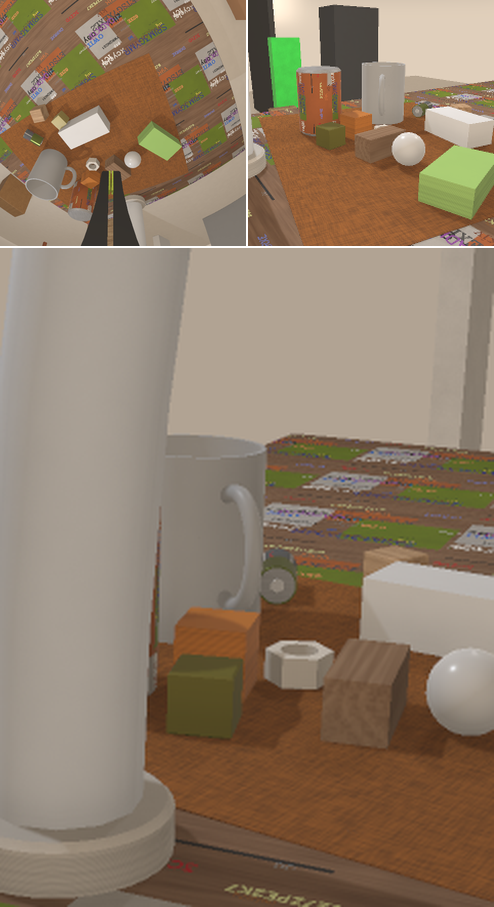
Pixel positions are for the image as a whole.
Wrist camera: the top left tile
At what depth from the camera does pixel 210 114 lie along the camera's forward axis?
0.380m

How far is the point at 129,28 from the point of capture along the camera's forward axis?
280 mm

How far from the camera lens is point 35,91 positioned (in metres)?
0.330

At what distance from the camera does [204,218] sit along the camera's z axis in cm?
201.7

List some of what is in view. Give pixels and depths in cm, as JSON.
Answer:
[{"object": "block", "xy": [60, 120], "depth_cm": 33.9}, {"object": "nut", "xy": [91, 166], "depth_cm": 43.4}, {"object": "cube", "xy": [39, 113], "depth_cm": 32.5}, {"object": "ball", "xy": [132, 159], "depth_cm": 38.7}, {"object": "mug", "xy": [49, 174], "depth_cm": 34.1}]

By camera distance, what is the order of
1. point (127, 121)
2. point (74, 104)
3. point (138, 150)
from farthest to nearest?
point (138, 150) > point (127, 121) > point (74, 104)

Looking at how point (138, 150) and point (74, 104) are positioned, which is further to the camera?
point (138, 150)

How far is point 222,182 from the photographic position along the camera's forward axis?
160.4 cm

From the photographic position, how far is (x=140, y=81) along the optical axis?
334 mm

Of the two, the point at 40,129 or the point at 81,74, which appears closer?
the point at 81,74

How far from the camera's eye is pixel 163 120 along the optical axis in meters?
0.382

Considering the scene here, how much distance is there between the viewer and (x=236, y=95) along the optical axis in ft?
3.553

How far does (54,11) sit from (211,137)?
0.491 m

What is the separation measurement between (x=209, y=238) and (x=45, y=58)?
2.694m

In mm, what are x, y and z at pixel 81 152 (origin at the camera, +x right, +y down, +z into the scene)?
(-108, 78, 418)

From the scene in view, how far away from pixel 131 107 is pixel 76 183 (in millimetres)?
287

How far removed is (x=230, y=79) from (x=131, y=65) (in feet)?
3.537

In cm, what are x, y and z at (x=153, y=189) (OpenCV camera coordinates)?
(10.4, 22.2, 50.9)
